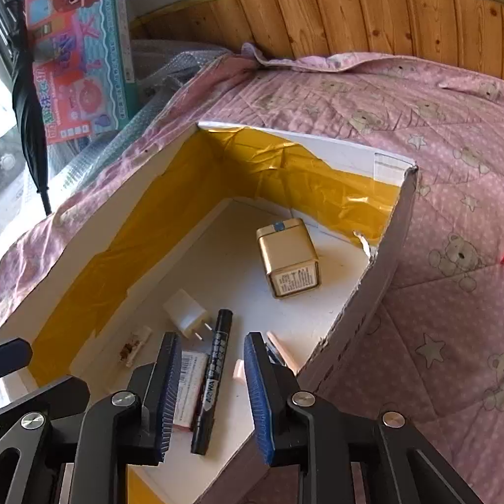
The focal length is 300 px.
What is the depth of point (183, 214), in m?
0.34
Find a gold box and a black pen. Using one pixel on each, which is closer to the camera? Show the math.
Gold box: at (287, 251), depth ≈ 25.1 cm
Black pen: at (202, 430), depth ≈ 22.1 cm
Compare the depths: 22.1 < 25.1
Closer to the camera: black pen
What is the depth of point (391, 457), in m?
0.05
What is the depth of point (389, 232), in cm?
14.8
